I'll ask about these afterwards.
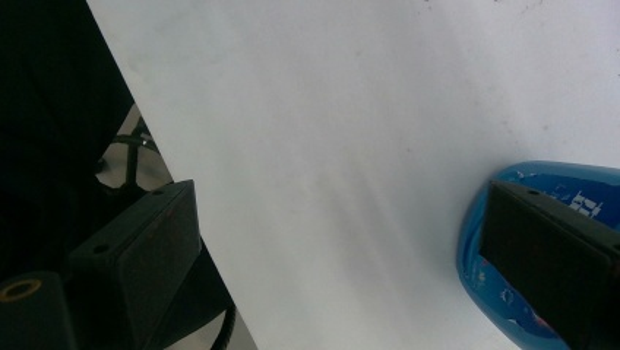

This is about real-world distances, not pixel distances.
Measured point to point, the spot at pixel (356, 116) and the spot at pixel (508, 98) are 91 millimeters apart.
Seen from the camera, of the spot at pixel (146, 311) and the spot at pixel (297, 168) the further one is the spot at pixel (297, 168).
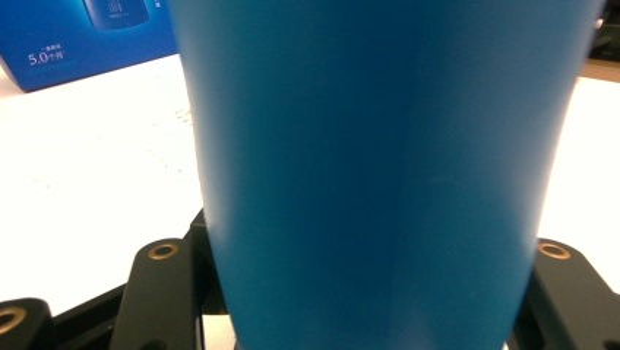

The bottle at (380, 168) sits 43 millimeters from the camera.
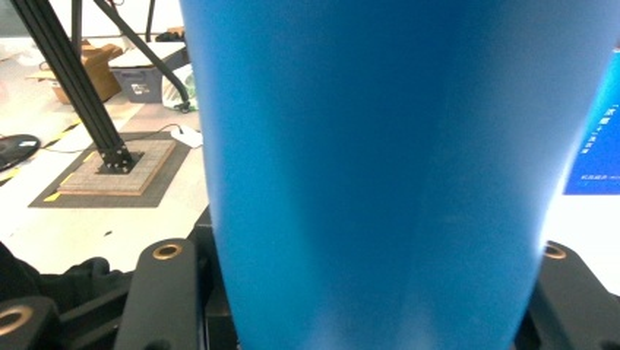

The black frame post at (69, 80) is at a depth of 1173 millimeters.
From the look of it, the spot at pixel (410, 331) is 57 millimeters from the camera.
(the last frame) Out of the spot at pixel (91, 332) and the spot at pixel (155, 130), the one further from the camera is the spot at pixel (155, 130).
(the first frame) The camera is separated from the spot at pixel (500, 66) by 187 millimeters.
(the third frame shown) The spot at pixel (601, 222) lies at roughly 326 millimeters from the camera.
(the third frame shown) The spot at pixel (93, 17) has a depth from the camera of 2681 millimeters.
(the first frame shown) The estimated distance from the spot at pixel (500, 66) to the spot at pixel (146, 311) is 212 millimeters.
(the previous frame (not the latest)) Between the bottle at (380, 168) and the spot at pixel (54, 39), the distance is 445 millimeters.
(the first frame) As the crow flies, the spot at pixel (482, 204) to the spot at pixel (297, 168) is 114 millimeters.
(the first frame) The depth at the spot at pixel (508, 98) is 189 millimeters.
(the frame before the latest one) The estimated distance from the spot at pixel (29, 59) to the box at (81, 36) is 56 millimeters.
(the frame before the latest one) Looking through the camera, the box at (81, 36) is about 362 millimeters away.
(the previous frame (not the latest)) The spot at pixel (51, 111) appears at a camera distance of 304 millimeters.
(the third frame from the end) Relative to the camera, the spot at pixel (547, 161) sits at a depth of 188 millimeters.
